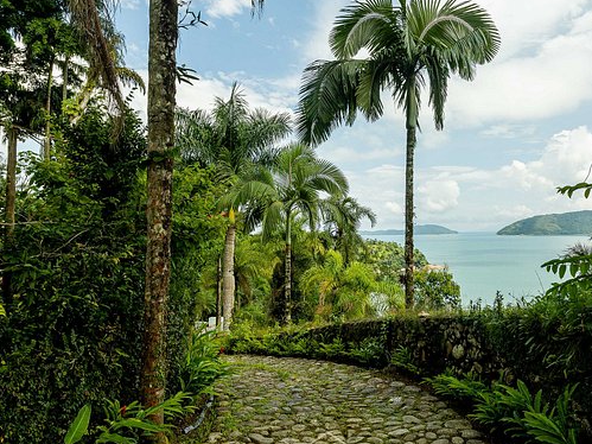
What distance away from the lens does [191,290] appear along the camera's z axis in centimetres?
451

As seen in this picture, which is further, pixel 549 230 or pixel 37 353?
pixel 549 230

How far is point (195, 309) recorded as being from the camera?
16.1 ft

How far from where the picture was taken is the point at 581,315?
9.48ft

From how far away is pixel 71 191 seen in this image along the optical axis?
3610 millimetres

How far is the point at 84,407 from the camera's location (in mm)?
2784

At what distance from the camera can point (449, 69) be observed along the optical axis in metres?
9.29

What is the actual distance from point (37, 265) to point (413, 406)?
4137mm

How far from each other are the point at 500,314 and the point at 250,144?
1472cm

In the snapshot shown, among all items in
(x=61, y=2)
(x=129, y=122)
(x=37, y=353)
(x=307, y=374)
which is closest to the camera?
(x=37, y=353)

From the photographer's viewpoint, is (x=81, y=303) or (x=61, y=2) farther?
(x=61, y=2)

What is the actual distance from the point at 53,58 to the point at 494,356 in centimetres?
2065

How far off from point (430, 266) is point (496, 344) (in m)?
15.0

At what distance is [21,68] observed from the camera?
18.7 meters

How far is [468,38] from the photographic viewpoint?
29.2ft

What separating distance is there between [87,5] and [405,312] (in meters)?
5.93

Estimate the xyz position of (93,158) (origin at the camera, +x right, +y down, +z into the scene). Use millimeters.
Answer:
(-1813, -570, 4013)

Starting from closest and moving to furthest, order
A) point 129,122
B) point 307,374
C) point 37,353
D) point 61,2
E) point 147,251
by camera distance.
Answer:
point 37,353, point 147,251, point 129,122, point 307,374, point 61,2

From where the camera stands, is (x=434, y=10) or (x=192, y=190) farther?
(x=434, y=10)

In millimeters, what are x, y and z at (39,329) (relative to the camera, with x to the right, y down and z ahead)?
(-1533, 650, 2692)

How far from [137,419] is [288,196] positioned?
1306cm

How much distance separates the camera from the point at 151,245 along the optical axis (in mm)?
3406

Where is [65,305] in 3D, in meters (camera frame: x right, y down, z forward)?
(-1.40, 0.52, 2.73)
